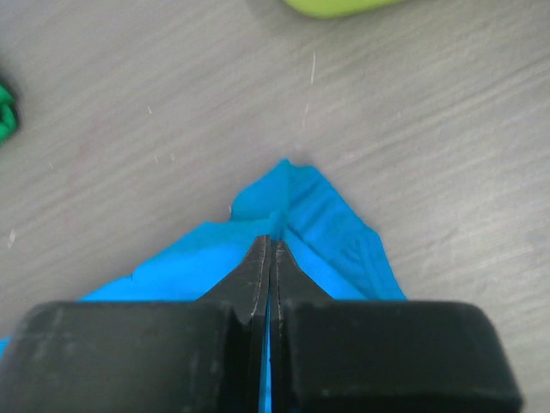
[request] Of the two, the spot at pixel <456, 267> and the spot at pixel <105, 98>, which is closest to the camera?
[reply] spot at pixel <456, 267>
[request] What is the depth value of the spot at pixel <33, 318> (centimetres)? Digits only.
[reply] 3.3
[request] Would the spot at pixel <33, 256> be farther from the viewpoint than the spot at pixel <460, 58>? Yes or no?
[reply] yes
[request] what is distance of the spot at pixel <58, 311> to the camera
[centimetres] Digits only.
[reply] 3.3
